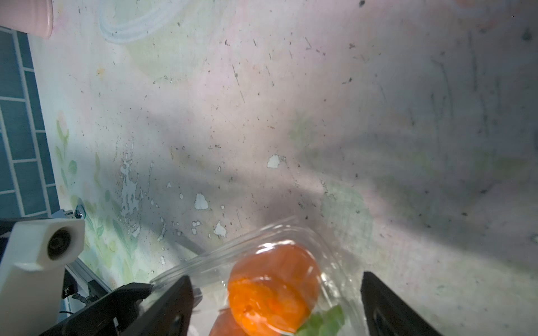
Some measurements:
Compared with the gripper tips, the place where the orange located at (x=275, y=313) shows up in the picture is lower.
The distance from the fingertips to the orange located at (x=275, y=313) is 43 millimeters.
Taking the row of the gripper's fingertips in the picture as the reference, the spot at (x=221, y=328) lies below it.
